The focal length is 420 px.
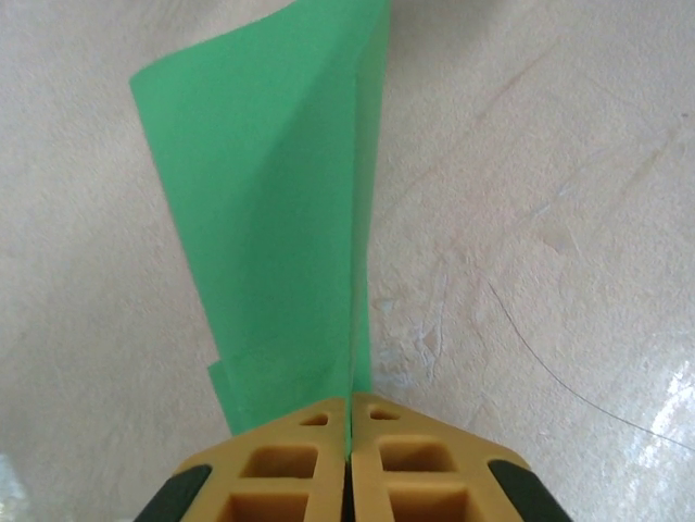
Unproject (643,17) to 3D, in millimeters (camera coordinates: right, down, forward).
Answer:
(93, -74, 130)

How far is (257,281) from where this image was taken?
0.115 meters

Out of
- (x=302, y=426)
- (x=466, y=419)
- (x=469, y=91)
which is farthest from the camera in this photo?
(x=469, y=91)

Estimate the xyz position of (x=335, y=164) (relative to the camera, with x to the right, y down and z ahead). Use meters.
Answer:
(-0.002, -0.027, 0.123)

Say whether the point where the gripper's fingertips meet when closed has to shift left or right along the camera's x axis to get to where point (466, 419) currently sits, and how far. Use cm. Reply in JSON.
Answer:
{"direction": "right", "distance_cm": 2.9}

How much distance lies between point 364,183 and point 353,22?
0.194 ft

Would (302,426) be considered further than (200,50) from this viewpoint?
No

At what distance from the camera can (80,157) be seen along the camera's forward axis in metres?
0.138

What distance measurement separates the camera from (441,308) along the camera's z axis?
0.110 metres

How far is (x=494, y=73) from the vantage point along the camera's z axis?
0.425 ft

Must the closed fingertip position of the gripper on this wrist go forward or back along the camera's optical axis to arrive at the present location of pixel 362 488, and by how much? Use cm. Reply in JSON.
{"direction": "back", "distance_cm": 3.6}

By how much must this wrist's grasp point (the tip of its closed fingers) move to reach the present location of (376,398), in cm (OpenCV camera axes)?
(0.6, -0.5, -0.6)

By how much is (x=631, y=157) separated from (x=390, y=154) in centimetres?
6.7

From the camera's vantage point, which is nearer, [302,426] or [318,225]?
[302,426]

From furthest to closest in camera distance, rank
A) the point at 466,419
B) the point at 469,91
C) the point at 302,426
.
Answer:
1. the point at 469,91
2. the point at 466,419
3. the point at 302,426

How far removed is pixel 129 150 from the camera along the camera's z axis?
136 millimetres

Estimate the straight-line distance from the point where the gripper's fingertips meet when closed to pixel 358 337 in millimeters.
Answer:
21

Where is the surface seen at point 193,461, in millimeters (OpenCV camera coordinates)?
(-23, 32, 66)

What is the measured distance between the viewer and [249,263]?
117mm

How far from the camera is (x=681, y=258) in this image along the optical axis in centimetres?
10.7

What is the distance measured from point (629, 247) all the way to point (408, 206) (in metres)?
0.058

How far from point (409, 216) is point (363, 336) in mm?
36

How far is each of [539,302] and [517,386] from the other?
0.022 metres

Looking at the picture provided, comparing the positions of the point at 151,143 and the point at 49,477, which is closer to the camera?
the point at 49,477

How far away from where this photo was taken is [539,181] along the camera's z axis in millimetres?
117

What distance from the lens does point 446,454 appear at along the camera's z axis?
0.068 metres

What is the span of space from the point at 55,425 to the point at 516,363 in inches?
4.75
